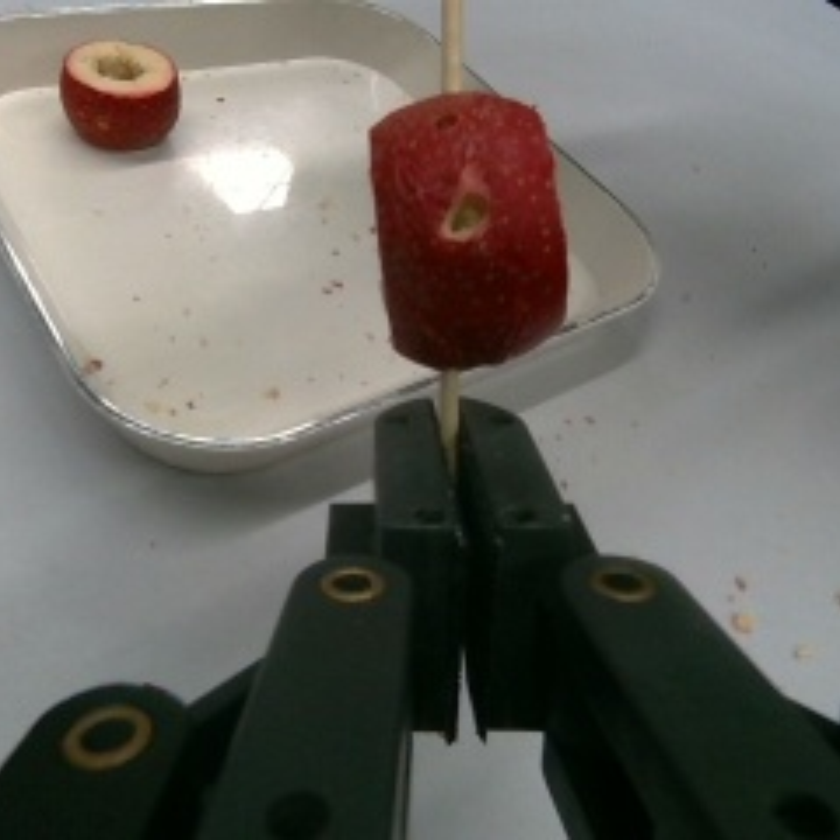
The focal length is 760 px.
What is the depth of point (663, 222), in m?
0.243
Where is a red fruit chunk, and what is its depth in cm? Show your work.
Location: (474, 260)
Endpoints: (457, 96), (484, 361)
Apparent size = √((484 − 457)² + (361 − 96)²) = 266 px
True size ≈ 2.7 cm
Depth = focal length × true size / apparent size = 760 × 2.7 / 266 = 7.7 cm
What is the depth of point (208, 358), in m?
0.162
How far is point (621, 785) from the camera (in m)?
0.062
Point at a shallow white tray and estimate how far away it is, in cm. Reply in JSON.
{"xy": [190, 257], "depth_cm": 17.9}
